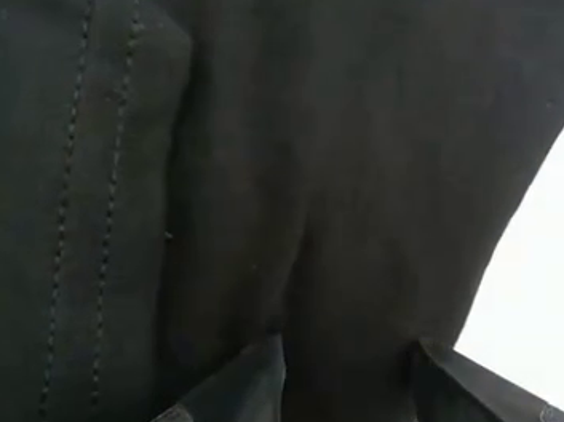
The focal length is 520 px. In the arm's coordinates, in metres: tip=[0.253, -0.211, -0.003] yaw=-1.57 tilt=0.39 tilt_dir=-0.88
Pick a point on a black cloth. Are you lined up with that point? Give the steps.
Black cloth: at (342, 328)
Spot straight below the gripper: (343, 365)
Gap right in the picture ≈ 0.000 m
Gap up in the picture ≈ 0.009 m
Picture right, in the arm's axes = (cos(yaw), sin(yaw)) = (cos(-1.57), sin(-1.57)) = (0.001, -1.000)
Picture up, in the arm's axes = (-sin(yaw), cos(yaw)) = (1.000, 0.001)
Move = gap right · picture right + gap up · picture up = 0.000 · (0.001, -1.000) + 0.009 · (1.000, 0.001) = (0.009, 0.000) m
Target = tip + move = (0.253, -0.211) + (0.009, 0.000) = (0.262, -0.211) m
Length of the move = √(0.009² + 0.000²) = 0.009 m
Lined up (within 0.02 m)? 0.009 < 0.02, so yes
